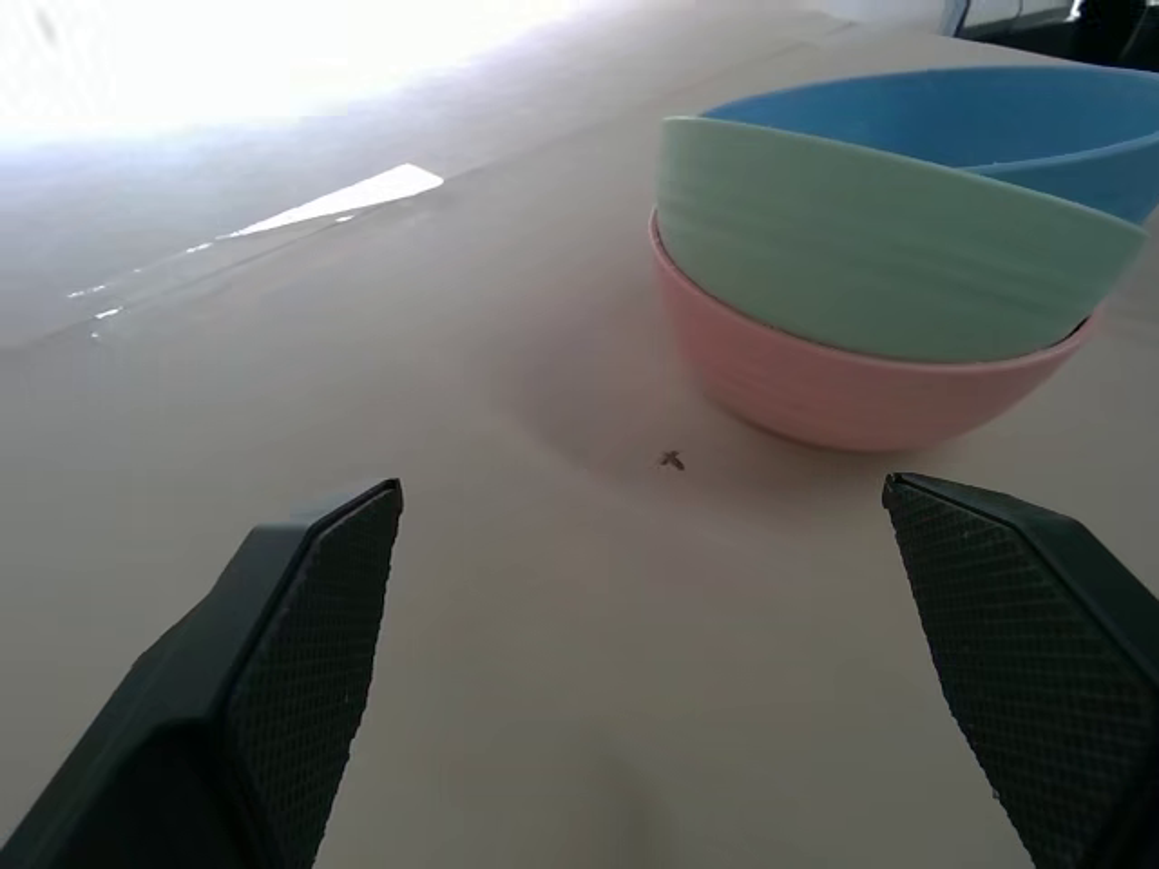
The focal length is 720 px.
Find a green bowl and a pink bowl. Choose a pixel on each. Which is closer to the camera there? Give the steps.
Green bowl: pixel (870, 245), depth ≈ 16.3 cm
Pink bowl: pixel (853, 390), depth ≈ 18.7 cm
Compare the depths: 16.3 < 18.7
Answer: green bowl
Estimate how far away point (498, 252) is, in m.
0.317
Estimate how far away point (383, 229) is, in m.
0.333
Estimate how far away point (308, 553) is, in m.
0.072
